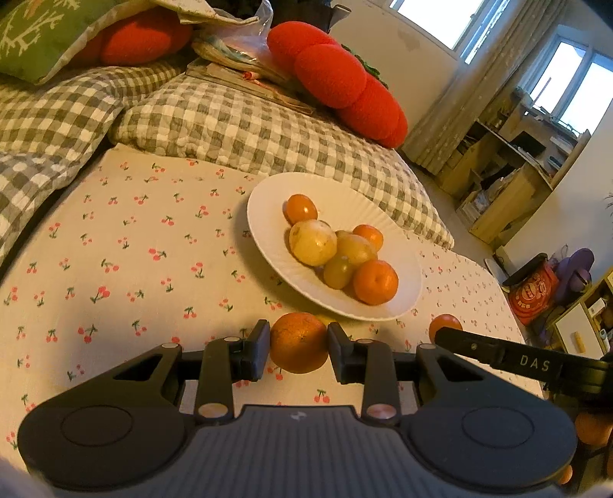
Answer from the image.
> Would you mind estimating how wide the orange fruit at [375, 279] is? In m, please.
0.042m
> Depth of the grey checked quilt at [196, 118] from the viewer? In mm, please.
318mm
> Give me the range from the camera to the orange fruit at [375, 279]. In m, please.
0.247m
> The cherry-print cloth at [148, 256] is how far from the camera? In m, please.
0.232m
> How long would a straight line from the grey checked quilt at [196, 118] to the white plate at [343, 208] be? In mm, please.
227mm
